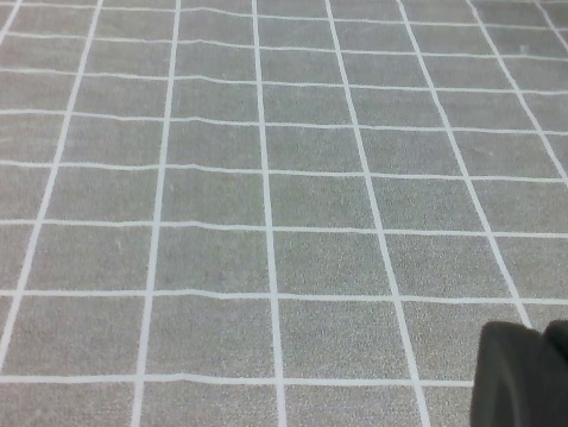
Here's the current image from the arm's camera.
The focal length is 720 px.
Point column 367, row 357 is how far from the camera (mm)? I'd estimate 307 millimeters.
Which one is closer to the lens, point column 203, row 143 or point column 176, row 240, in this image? Point column 176, row 240 is nearer the lens.
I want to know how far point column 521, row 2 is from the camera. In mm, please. It's 589 millimeters away.
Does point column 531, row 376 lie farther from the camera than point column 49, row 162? Nope
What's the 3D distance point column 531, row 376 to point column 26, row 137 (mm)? Estimated: 354 millimeters.
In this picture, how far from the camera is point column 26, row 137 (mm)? Close to 396 millimeters.
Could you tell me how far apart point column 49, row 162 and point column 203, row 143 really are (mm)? Estimated: 85 millimeters.
